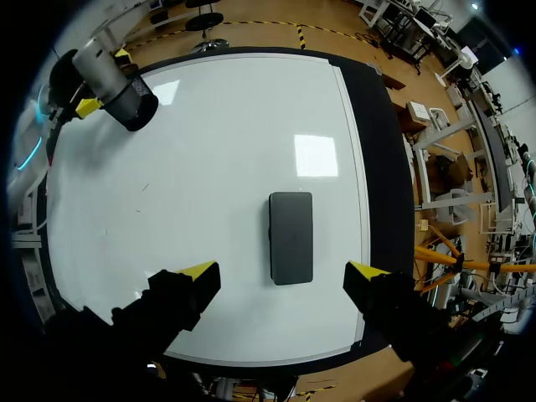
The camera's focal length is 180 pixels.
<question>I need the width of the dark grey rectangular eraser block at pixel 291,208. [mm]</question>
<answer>About 47mm, judging by the image.</answer>
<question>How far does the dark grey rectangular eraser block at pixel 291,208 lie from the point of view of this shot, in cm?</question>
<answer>I'd estimate 19.2cm.</answer>
